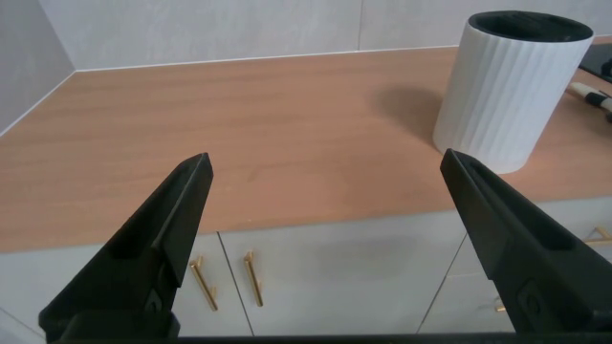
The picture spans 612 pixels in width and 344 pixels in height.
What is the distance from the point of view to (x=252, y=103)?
2.145 feet

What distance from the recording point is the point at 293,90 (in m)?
0.704

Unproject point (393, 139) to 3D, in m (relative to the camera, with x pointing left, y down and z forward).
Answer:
(-0.155, -0.063, 0.541)

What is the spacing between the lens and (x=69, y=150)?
53.9cm

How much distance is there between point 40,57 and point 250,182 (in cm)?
65.0

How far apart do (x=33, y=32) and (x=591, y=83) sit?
127.6 cm

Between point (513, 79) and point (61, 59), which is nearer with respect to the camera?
point (513, 79)

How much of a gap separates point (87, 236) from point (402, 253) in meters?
0.457

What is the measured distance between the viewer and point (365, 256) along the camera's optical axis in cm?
50.4

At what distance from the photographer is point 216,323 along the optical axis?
24.38 inches

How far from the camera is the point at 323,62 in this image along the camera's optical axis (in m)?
0.833

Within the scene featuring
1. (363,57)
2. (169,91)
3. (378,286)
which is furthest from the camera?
(363,57)

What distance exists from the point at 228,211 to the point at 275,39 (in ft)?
1.938

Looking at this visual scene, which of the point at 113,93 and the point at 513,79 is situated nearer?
the point at 513,79

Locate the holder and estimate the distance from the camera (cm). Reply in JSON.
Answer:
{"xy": [511, 86], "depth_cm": 38.5}

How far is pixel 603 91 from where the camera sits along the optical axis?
26.60 inches

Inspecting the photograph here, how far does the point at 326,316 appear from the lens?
66.2 cm

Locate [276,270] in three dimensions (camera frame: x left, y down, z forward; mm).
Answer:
(44, 154, 500)
